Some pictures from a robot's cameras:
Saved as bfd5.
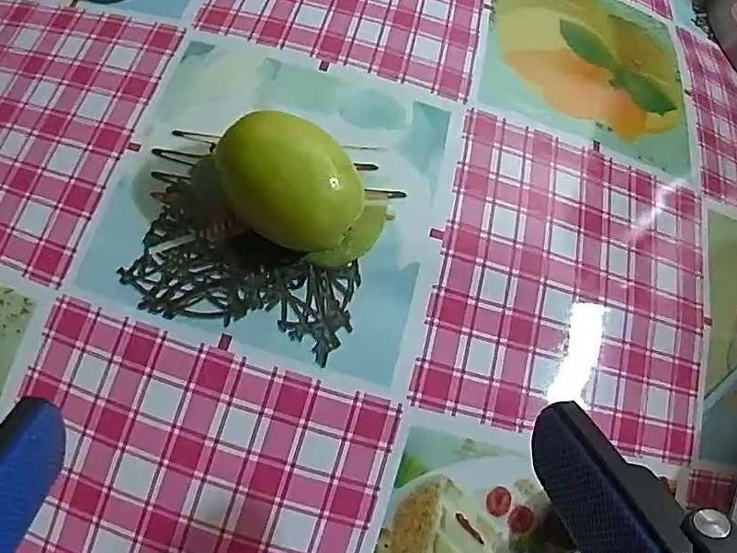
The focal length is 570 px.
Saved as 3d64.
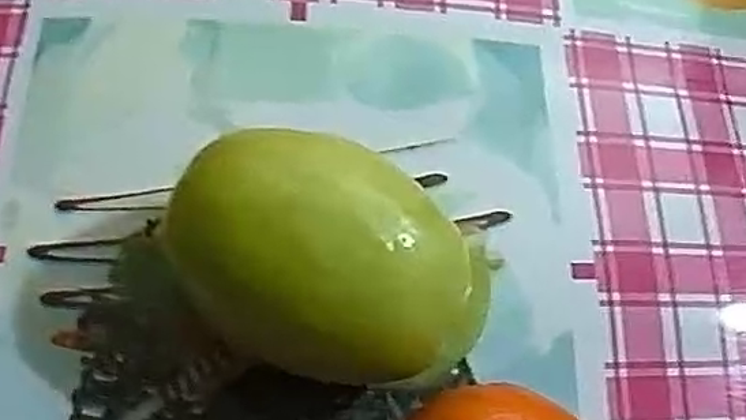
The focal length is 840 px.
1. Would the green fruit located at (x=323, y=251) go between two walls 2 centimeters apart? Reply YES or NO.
NO
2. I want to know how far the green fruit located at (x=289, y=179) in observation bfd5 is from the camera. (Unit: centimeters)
17.0 centimeters
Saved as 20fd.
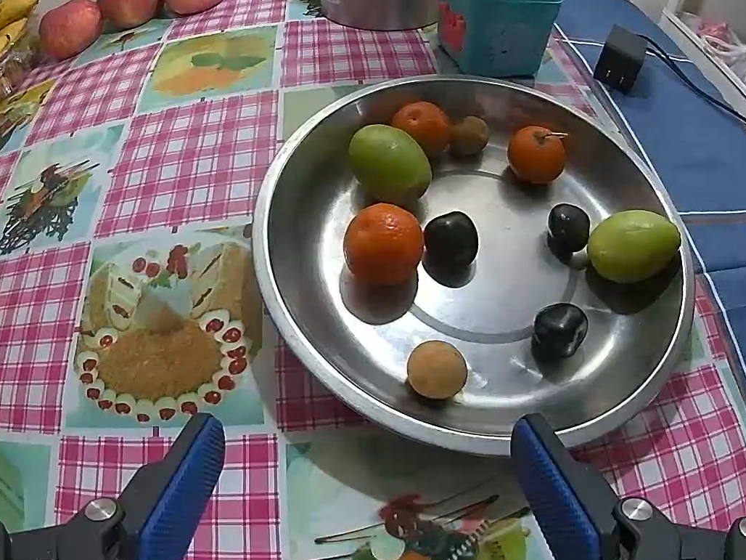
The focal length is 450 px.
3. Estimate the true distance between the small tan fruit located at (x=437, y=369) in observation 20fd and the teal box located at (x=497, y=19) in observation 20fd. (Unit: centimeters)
24.8 centimeters
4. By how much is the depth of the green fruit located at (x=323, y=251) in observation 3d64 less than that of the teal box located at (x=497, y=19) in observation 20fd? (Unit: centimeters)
13.5 centimeters
